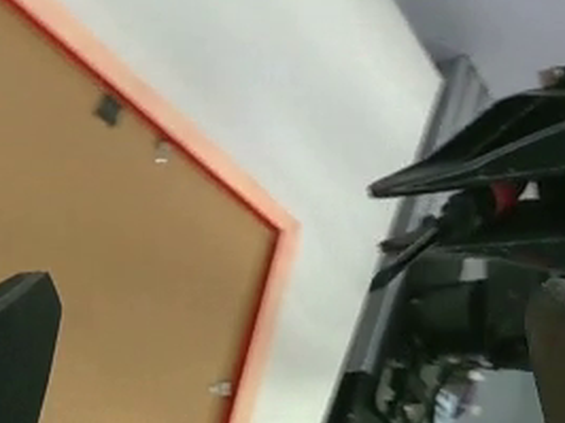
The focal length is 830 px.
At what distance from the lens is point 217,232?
0.530m

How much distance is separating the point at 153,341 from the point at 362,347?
0.720ft

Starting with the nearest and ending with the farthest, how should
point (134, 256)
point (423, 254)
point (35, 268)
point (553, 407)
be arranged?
point (553, 407)
point (423, 254)
point (35, 268)
point (134, 256)

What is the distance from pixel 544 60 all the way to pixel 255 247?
45.1cm

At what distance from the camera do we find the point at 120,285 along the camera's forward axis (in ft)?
1.518

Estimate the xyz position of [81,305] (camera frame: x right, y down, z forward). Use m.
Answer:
(-0.107, 0.049, 0.441)

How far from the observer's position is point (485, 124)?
13.97 inches

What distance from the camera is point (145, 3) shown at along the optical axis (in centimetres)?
52.2

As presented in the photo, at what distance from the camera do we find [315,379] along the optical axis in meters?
0.598

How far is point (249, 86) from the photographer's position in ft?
1.940

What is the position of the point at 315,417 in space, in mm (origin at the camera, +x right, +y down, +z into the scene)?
(23, 146, 592)

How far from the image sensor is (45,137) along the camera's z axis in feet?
1.442

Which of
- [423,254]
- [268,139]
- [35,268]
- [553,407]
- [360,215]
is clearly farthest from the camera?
[360,215]

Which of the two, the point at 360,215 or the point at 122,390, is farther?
the point at 360,215

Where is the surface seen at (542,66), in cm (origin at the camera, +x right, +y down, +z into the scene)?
(27.0, -15.0, 85.8)

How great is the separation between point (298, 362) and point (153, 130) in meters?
0.199

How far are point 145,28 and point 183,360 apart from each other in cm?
20.6

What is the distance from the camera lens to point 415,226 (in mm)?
716

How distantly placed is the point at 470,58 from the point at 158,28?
45.3 centimetres

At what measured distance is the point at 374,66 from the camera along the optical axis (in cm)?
73.5

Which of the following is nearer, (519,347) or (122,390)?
(122,390)

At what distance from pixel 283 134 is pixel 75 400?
26.4 cm
